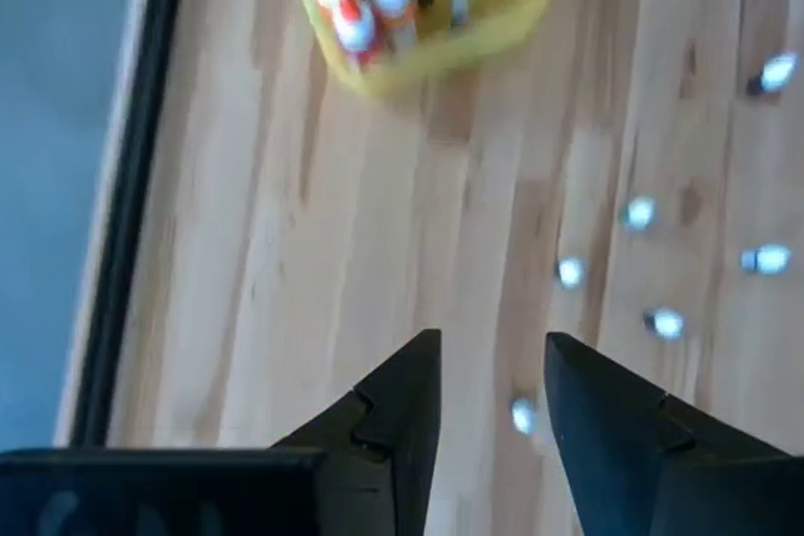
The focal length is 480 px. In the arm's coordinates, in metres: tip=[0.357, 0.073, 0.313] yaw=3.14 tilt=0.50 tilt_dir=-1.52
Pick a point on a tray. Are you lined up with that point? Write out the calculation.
Tray: pixel (423, 54)
Where the gripper would land: (482, 350)
Offset right in the picture ≈ -0.046 m
Offset up in the picture ≈ 0.241 m
Picture right, in the arm's axes = (cos(yaw), sin(yaw)) = (cos(3.14), sin(3.14)) = (-1.000, 0.002)
Picture up, in the arm's axes = (-sin(yaw), cos(yaw)) = (-0.002, -1.000)
Move = offset right × picture right + offset up × picture up = -0.046 × (-1.000, 0.002) + 0.241 × (-0.002, -1.000) = (0.046, -0.241) m
Target = tip + move = (0.357, 0.073) + (0.046, -0.241) = (0.403, -0.168) m
Distance to move = √(0.046² + (-0.241)²) = 0.245 m
Lined up (within 0.02 m)? 0.245 ≥ 0.02, so no
